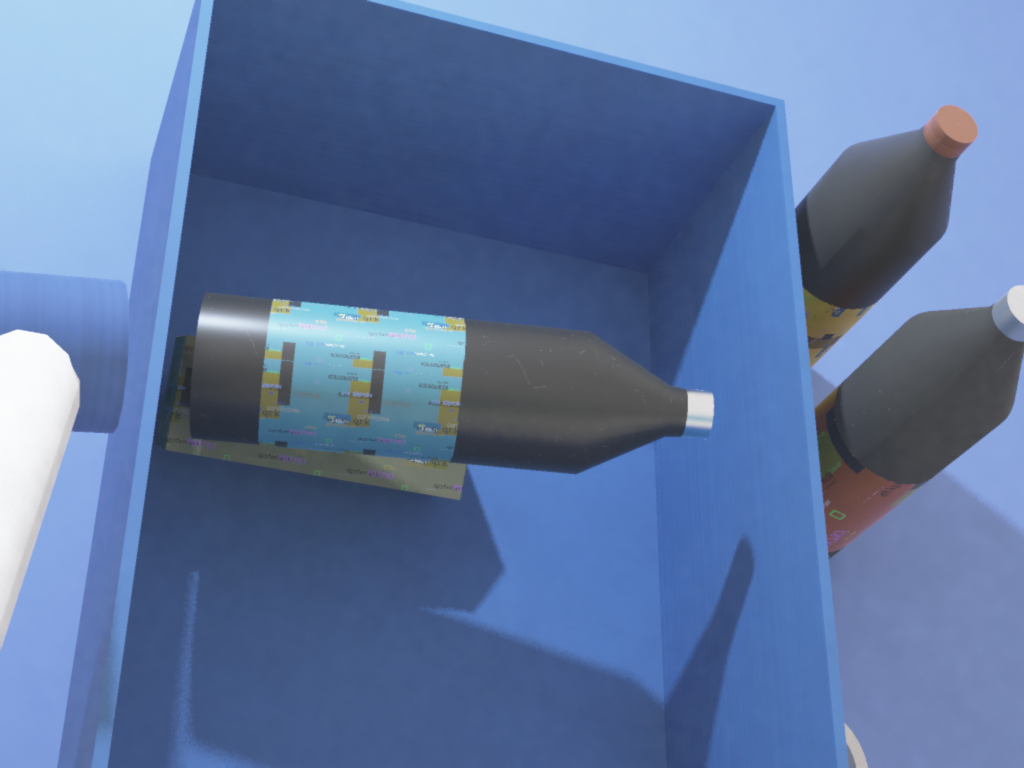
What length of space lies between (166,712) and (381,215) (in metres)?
0.42

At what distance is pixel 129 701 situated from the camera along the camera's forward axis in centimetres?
100.1

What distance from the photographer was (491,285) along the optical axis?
1249 millimetres

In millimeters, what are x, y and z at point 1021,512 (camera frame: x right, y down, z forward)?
(410, 103, 1327)

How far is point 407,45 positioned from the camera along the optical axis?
1084 millimetres

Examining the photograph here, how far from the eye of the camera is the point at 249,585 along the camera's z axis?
41.88 inches

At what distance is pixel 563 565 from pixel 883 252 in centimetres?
30.6

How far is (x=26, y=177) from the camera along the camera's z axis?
3.797 feet

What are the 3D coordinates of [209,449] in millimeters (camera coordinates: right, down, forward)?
(-189, 41, 1033)

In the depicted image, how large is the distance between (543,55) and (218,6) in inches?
8.39

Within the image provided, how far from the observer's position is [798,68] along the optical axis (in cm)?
149.2

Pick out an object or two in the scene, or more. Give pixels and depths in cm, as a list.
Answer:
- bottle (426, 387): 95.7 cm

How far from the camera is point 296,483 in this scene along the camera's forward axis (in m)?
1.11

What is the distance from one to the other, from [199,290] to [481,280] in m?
0.22

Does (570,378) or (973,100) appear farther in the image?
(973,100)

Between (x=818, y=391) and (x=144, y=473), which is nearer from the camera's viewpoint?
(x=144, y=473)

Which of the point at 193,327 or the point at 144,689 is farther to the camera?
the point at 193,327

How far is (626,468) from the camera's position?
121.0 centimetres
